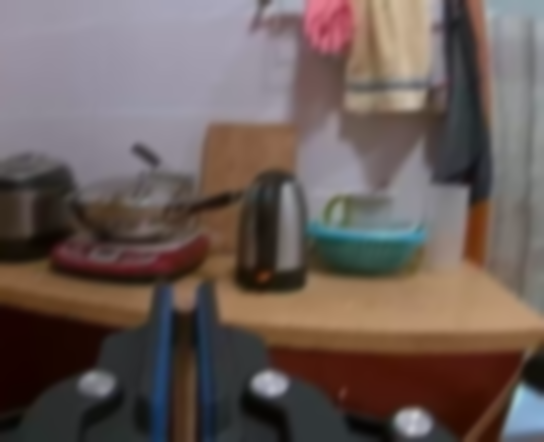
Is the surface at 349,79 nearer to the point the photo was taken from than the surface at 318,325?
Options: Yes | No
No
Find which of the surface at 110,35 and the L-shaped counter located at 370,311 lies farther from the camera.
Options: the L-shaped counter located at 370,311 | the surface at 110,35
the surface at 110,35
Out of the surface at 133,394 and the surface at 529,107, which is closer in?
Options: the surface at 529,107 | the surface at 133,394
the surface at 133,394
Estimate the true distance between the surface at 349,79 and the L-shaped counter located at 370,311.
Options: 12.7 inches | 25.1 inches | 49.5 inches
25.1 inches
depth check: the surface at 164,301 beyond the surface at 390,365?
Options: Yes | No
No
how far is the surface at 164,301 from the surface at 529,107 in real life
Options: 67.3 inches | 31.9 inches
67.3 inches
